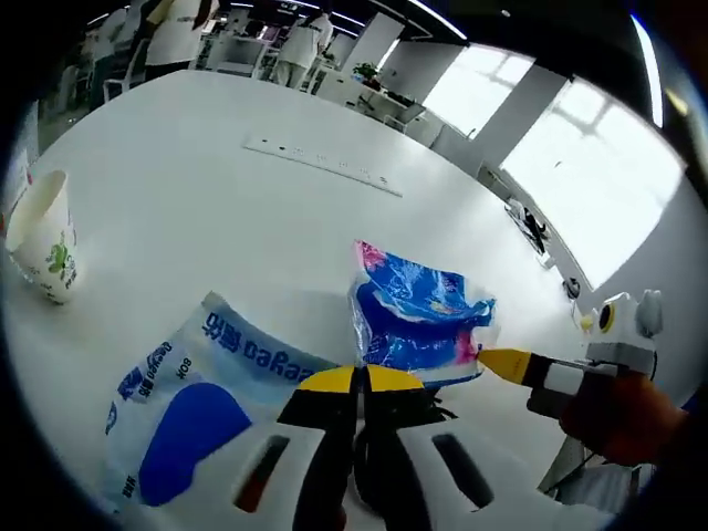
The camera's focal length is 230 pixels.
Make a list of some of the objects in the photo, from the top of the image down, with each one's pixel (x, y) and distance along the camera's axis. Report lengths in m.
green potted plant: [368, 72]; 2.512 m
white chair: [402, 120]; 2.609 m
white power strip: [267, 145]; 0.311 m

